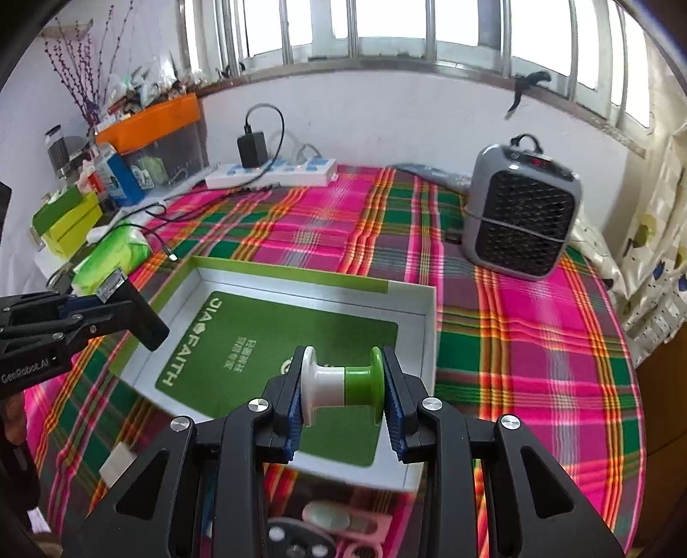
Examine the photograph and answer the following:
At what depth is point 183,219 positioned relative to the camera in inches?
14.63

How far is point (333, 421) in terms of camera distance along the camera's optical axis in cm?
16.1

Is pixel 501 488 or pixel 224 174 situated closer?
pixel 501 488

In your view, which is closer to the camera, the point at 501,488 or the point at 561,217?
the point at 501,488

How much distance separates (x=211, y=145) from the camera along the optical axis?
0.546 meters

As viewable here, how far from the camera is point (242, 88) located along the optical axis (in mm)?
424

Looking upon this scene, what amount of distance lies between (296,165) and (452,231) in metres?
0.285

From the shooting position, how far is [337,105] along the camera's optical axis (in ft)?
1.357

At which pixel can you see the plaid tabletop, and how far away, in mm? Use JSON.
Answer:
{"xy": [536, 365], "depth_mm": 173}

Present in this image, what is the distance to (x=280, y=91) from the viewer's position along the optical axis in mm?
417

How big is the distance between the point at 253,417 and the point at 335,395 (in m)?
0.033

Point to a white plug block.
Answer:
(115, 466)

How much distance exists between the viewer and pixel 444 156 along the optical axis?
0.419 m

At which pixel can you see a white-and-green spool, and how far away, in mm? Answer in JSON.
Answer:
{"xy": [342, 382], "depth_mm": 94}

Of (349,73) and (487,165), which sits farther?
(349,73)

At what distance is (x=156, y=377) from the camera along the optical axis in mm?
180

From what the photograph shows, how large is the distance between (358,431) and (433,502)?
0.121m

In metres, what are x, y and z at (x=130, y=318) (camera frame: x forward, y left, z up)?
(0.130, 0.136, -0.019)

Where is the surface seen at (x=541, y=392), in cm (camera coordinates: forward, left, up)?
(15.6, -16.1, -8.4)

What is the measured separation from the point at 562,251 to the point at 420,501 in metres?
0.252
